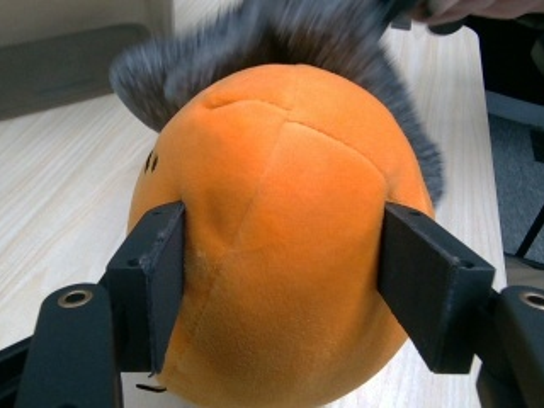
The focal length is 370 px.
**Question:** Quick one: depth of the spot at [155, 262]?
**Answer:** 6.9 centimeters

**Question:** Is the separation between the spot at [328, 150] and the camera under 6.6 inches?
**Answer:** yes

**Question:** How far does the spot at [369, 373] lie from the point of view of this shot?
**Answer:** 10.8 centimeters

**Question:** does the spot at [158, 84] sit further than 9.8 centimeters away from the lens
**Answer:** yes

